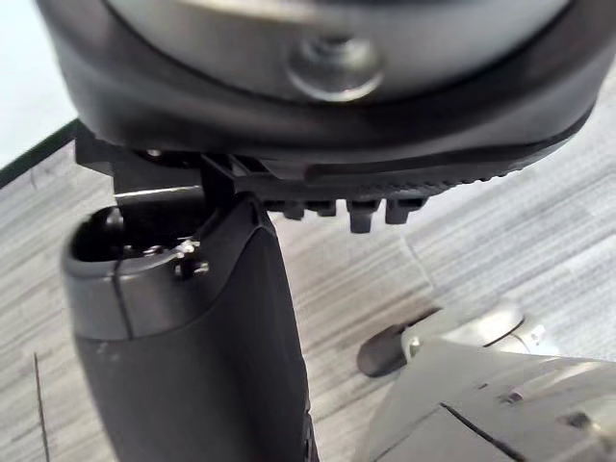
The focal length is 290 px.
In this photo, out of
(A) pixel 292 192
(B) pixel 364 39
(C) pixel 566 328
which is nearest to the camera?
(B) pixel 364 39

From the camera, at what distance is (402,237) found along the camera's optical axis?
0.58 meters

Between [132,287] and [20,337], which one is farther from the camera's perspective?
[20,337]

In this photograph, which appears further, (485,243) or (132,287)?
(485,243)

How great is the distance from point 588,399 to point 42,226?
1.09 metres

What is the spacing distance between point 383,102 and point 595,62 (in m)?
0.04

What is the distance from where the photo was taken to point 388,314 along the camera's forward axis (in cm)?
57.1

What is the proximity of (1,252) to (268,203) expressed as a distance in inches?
44.75

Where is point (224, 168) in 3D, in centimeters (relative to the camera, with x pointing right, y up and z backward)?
(-2.0, 1.5, -6.6)

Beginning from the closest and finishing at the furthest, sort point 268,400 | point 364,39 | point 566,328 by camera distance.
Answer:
1. point 364,39
2. point 268,400
3. point 566,328

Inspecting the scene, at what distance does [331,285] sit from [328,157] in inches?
21.83

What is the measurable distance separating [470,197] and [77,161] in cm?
61.5

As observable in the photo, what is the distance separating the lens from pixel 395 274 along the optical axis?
0.57m

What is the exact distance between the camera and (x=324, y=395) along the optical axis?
0.58 meters

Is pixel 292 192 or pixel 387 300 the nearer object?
pixel 292 192

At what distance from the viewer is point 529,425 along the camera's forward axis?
0.420 ft

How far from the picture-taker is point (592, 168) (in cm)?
52.6

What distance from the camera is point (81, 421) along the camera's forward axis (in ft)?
2.27

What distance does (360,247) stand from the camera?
0.59m

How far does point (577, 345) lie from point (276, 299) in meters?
0.66

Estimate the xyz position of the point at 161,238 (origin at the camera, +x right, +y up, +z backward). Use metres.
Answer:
(-0.032, -0.001, -0.062)

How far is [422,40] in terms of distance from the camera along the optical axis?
4.3 cm

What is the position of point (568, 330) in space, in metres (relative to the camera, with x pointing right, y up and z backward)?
(0.446, -0.168, -0.506)
